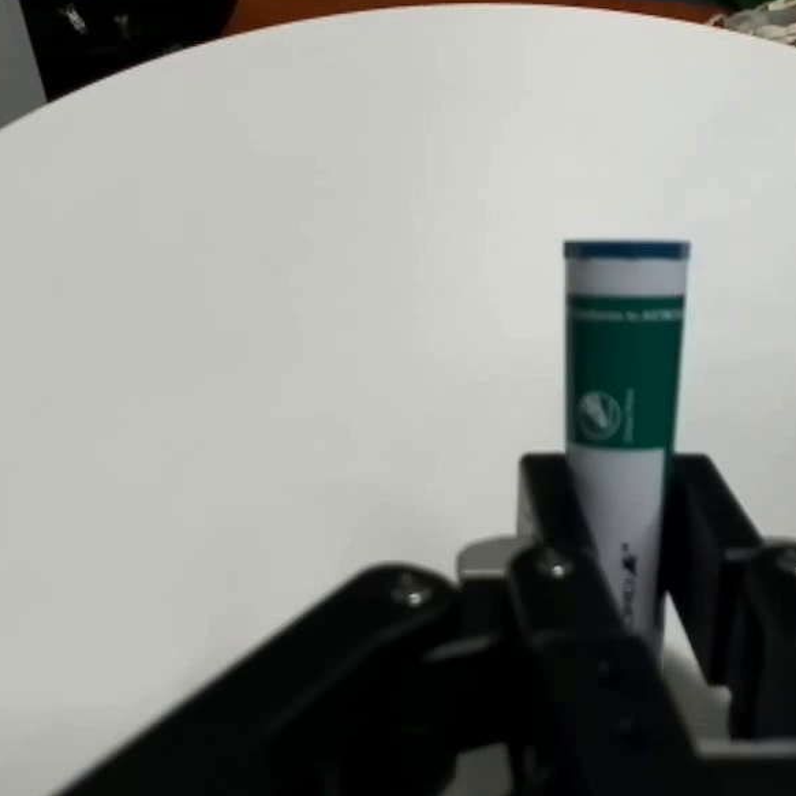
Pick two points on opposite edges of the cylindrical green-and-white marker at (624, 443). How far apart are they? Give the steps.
True size ≈ 1.7 cm
Edges: (567, 442), (673, 444)
Apparent size = sqrt((673 - 567)^2 + (444 - 442)^2) = 106 px
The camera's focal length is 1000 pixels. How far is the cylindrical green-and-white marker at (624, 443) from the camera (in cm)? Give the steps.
Distance from the camera = focal length * true size / apparent size = 1000 * 1.7 / 106 = 16.0 cm
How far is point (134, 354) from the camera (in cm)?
34.1
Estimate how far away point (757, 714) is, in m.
0.13
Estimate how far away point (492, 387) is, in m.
0.35
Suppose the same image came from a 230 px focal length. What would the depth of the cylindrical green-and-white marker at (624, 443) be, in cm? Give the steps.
Distance from the camera = focal length * true size / apparent size = 230 * 1.7 / 106 = 3.7 cm
